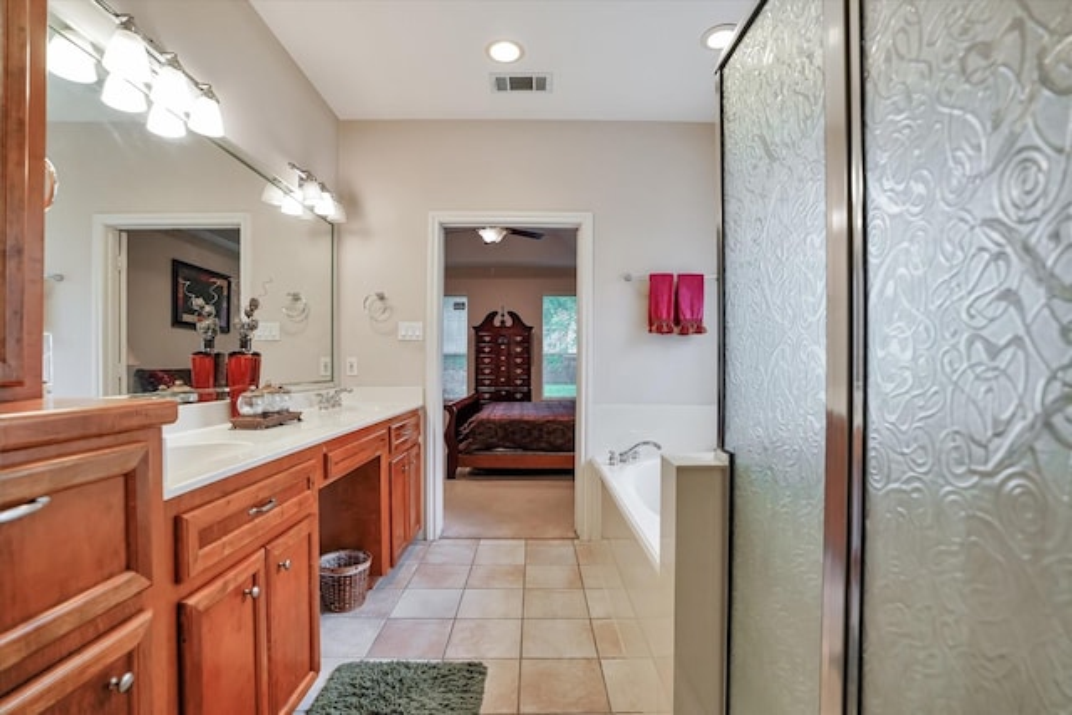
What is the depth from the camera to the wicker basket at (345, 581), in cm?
202.9
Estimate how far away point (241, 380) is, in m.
1.87
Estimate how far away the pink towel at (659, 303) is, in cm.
284.6
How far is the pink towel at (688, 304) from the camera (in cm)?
286.1
